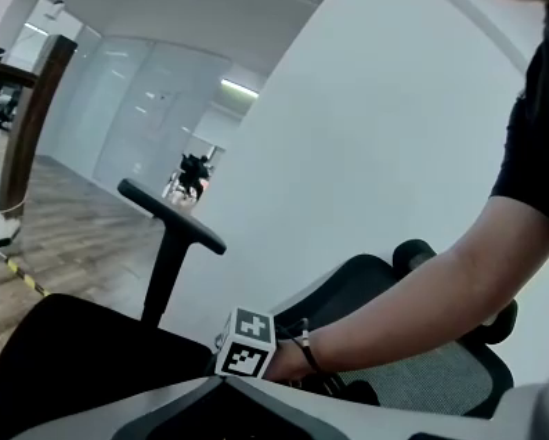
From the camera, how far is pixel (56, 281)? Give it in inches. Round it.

Roughly 29 inches.

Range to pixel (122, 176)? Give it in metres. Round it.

I'd say 2.54 metres.

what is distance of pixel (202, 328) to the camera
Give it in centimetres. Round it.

65 centimetres or so.

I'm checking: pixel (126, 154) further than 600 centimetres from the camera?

nope

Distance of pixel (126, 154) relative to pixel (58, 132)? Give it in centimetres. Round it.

Looks like 165 centimetres.

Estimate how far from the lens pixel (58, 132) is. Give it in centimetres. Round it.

It's roughly 241 centimetres from the lens.

